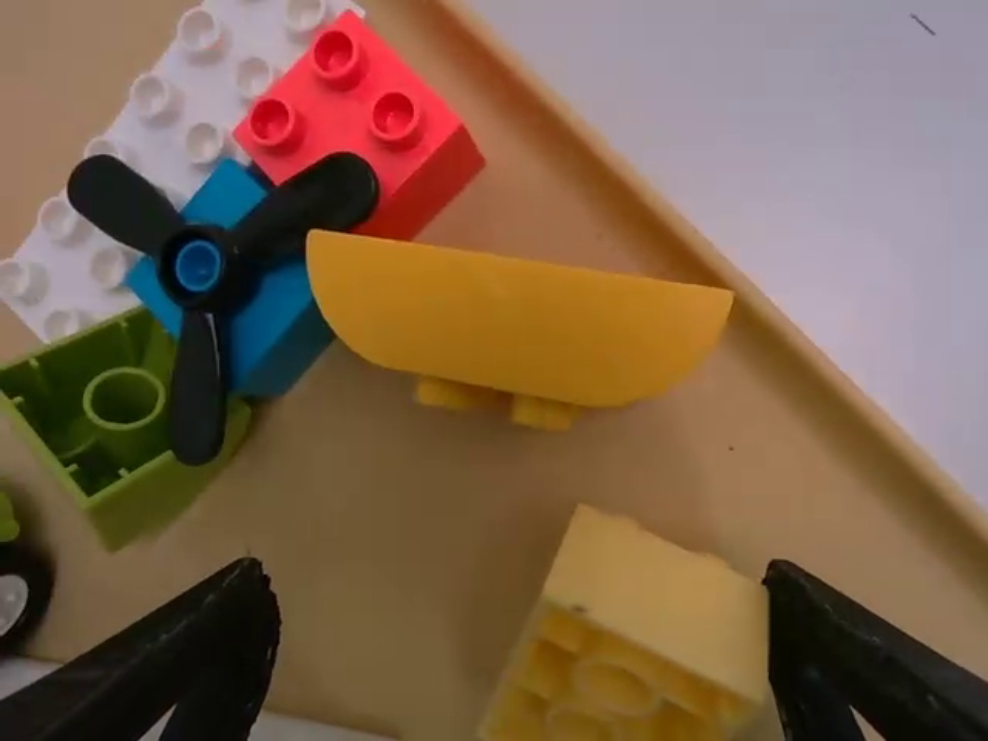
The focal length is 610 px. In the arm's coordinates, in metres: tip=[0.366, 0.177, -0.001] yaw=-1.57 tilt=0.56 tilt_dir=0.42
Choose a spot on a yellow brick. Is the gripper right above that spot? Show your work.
Yellow brick: at (641, 604)
Where the gripper would land: (541, 557)
Gap right in the picture ≈ 0.021 m
Gap up in the picture ≈ 0.003 m
Picture right, in the arm's axes = (cos(yaw), sin(yaw)) = (cos(-1.57), sin(-1.57)) = (0.001, -1.000)
Picture up, in the arm's axes = (-sin(yaw), cos(yaw)) = (1.000, 0.001)
Move = gap right · picture right + gap up · picture up = 0.021 · (0.001, -1.000) + 0.003 · (1.000, 0.001) = (0.003, -0.021) m
Goal = tip + move = (0.366, 0.177) + (0.003, -0.021) = (0.369, 0.156) m
Distance to move = √(0.003² + (-0.021)²) = 0.021 m
Lined up (within 0.02 m)? 0.021 ≥ 0.02, so no
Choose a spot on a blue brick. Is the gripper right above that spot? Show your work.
Blue brick: at (280, 331)
Where the gripper would land: (541, 557)
Gap right in the picture ≈ -0.042 m
Gap up in the picture ≈ 0.044 m
Picture right, in the arm's axes = (cos(yaw), sin(yaw)) = (cos(-1.57), sin(-1.57)) = (0.001, -1.000)
Picture up, in the arm's axes = (-sin(yaw), cos(yaw)) = (1.000, 0.001)
Move = gap right · picture right + gap up · picture up = -0.042 · (0.001, -1.000) + 0.044 · (1.000, 0.001) = (0.044, 0.042) m
Goal = tip + move = (0.366, 0.177) + (0.044, 0.042) = (0.410, 0.219) m
Distance to move = √(0.044² + 0.042²) = 0.061 m
Lined up (within 0.02 m)? 0.061 ≥ 0.02, so no
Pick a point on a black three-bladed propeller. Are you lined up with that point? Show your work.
Black three-bladed propeller: at (203, 309)
Where the gripper would land: (541, 557)
Gap right in the picture ≈ -0.053 m
Gap up in the picture ≈ 0.047 m
Picture right, in the arm's axes = (cos(yaw), sin(yaw)) = (cos(-1.57), sin(-1.57)) = (0.001, -1.000)
Picture up, in the arm's axes = (-sin(yaw), cos(yaw)) = (1.000, 0.001)
Move = gap right · picture right + gap up · picture up = -0.053 · (0.001, -1.000) + 0.047 · (1.000, 0.001) = (0.047, 0.053) m
Goal = tip + move = (0.366, 0.177) + (0.047, 0.053) = (0.413, 0.230) m
Distance to move = √(0.047² + 0.053²) = 0.071 m
Lined up (within 0.02 m)? 0.071 ≥ 0.02, so no
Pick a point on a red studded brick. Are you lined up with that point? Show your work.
Red studded brick: at (372, 125)
Where the gripper would land: (541, 557)
Gap right in the picture ≈ -0.023 m
Gap up in the picture ≈ 0.078 m
Picture right, in the arm's axes = (cos(yaw), sin(yaw)) = (cos(-1.57), sin(-1.57)) = (0.001, -1.000)
Picture up, in the arm's axes = (-sin(yaw), cos(yaw)) = (1.000, 0.001)
Move = gap right · picture right + gap up · picture up = -0.023 · (0.001, -1.000) + 0.078 · (1.000, 0.001) = (0.078, 0.023) m
Goal = tip + move = (0.366, 0.177) + (0.078, 0.023) = (0.444, 0.200) m
Distance to move = √(0.078² + 0.023²) = 0.081 m
Lined up (within 0.02 m)? 0.081 ≥ 0.02, so no
